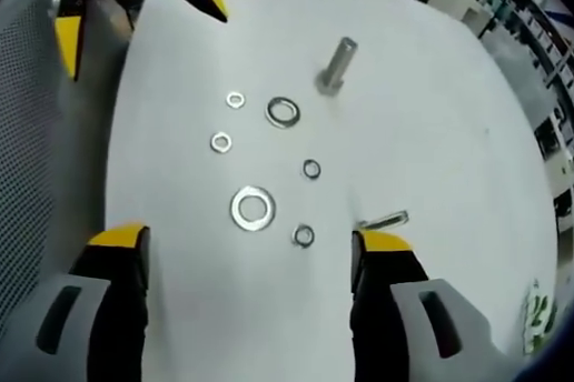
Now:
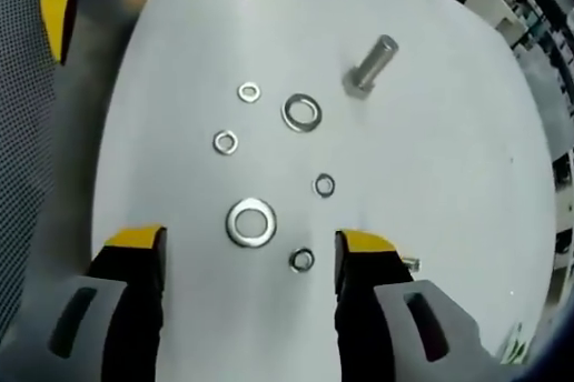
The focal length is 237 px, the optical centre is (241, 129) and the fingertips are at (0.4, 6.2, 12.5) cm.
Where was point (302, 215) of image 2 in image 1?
[295, 197]
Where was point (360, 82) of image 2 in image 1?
[330, 81]
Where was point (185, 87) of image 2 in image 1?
[179, 100]
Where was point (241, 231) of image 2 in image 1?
[244, 215]
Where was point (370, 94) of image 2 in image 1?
[341, 90]
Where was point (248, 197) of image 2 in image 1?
[247, 185]
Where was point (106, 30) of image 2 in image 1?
[101, 53]
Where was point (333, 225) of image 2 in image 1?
[325, 205]
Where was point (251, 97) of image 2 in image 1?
[237, 103]
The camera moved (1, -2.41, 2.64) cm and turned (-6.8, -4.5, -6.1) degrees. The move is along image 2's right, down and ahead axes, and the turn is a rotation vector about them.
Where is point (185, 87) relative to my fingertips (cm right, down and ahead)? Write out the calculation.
Match in image 1: (179, 100)
Lens distortion: small
Without the rotation = (179, 100) rotated by (6.8, 4.5, 6.1) degrees = (202, 66)
Shift in y = 66 - 87 = -21 px
Pixels from centre = 66 - 129 = -63 px
Depth = (focal length · move down - pixels from centre · move ahead) / shift = (237 · (-2.41) - (-63) · 2.64) / (-21) = (-571.17 - (-166.32)) / (-21) = -404.85 / (-21) = 19.3 cm
Right of the camera ≈ -4.7 cm
Down from the camera ≈ -3.6 cm
From the fingertips = (right, down, depth) - fingertips = (-4.7, -3.6, 19.3) - (0.4, 6.2, 12.5) = (-5.1, -9.8, 6.8) cm
Between the fingers? no
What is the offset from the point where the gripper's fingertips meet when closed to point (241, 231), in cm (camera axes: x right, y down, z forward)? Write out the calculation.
Match in image 1: (244, 215)
Lens distortion: small
Without the rotation = (244, 215) rotated by (6.8, 4.5, 6.1) degrees = (255, 185)
Shift in y = 185 - 231 = -46 px
Pixels from centre = 185 - 129 = 56 px
Depth = (focal length · move down - pixels from centre · move ahead) / shift = (237 · (-2.41) - 56 · 2.64) / (-46) = (-571.17 - 147.84) / (-46) = -719.01 / (-46) = 15.6 cm
Right of the camera ≈ 0.0 cm
Down from the camera ≈ 7.2 cm
From the fingertips = (right, down, depth) - fingertips = (0.0, 7.2, 15.6) - (0.4, 6.2, 12.5) = (-0.4, 1.0, 3.1) cm
Between the fingers? no
